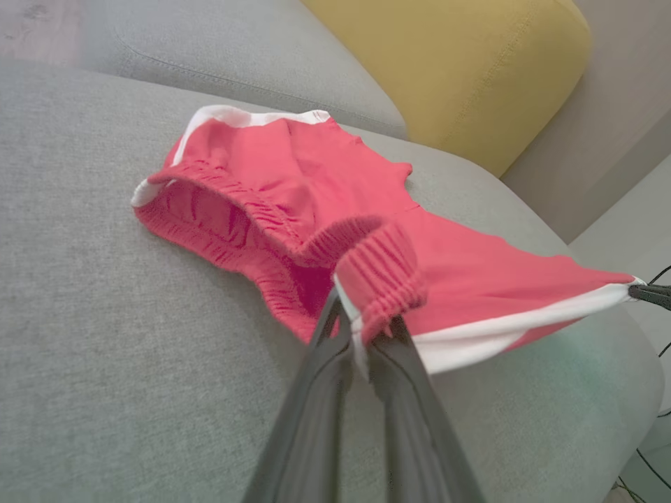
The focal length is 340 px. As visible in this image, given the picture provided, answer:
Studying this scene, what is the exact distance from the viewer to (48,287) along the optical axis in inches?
6.13

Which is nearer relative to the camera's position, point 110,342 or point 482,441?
point 110,342

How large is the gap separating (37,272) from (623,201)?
1.217 m

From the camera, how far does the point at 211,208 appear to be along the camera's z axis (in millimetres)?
204

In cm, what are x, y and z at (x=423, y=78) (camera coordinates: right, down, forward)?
(19.8, -38.6, 76.2)

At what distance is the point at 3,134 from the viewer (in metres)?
0.206

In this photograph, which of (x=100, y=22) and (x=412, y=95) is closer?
(x=100, y=22)

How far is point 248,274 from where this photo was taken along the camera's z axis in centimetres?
18.4

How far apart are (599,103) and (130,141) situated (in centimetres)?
93.2

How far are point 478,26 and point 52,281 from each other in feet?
2.595

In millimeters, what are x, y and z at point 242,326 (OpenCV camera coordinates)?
(-48, 39, 180)

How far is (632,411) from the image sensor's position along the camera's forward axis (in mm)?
297

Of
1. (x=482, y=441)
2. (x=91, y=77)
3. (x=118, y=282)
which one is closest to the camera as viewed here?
(x=118, y=282)

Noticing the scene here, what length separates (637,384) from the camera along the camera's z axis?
336 mm

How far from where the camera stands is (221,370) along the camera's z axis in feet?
0.526

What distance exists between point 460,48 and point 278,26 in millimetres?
364

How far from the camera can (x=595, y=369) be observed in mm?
309

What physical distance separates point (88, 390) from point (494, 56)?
77.9 centimetres

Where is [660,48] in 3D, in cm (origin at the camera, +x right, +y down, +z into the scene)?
(67.0, -42.3, 64.5)

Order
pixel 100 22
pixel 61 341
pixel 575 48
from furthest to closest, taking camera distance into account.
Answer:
pixel 575 48
pixel 100 22
pixel 61 341

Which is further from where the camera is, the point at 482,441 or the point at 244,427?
the point at 482,441

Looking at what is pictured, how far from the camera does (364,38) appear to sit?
934 millimetres

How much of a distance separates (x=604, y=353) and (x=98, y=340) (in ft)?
1.444
